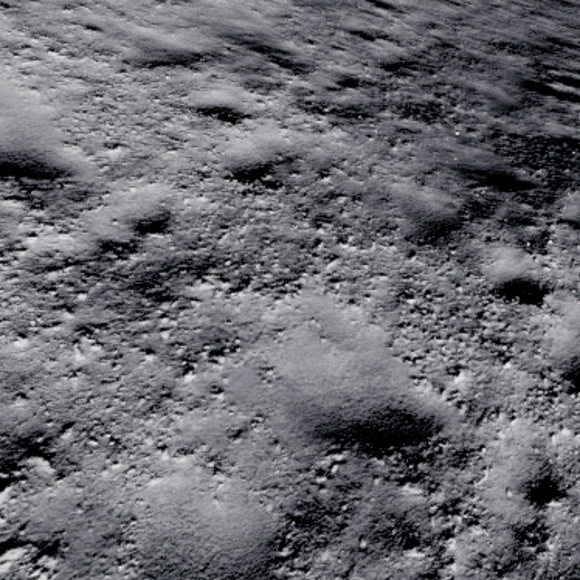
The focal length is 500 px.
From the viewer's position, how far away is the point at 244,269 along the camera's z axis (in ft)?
15.7

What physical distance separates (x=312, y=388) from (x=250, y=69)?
4.71 m

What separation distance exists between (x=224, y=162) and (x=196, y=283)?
1.69 m

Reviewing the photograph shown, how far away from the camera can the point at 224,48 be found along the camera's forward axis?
22.6 feet

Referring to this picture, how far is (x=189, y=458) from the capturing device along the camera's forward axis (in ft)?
12.4

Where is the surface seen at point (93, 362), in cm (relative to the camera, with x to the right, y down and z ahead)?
(-145, 50, 402)

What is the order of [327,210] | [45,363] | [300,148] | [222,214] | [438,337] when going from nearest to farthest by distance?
[45,363] → [438,337] → [222,214] → [327,210] → [300,148]

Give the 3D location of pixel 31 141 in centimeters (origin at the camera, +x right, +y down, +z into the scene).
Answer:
(-253, -150, 503)

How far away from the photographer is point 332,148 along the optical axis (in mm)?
6205

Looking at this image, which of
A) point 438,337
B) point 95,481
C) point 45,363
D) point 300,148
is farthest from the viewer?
point 300,148

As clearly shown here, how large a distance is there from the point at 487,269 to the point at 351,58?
179 inches

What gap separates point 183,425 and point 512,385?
2.96 m

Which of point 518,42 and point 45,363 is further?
point 518,42

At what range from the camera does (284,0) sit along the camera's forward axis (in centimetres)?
843

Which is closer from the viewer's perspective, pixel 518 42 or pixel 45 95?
pixel 45 95

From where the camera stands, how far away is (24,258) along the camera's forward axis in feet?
14.3

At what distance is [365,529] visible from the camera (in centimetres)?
376

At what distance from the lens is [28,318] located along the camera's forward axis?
4.10m

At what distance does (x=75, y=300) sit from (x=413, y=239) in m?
3.40

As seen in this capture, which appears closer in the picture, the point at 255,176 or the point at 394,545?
the point at 394,545

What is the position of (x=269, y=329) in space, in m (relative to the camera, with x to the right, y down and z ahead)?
(-0.16, 0.32, 4.50)

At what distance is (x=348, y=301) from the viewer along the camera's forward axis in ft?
15.8

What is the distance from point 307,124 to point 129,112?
2.20 metres
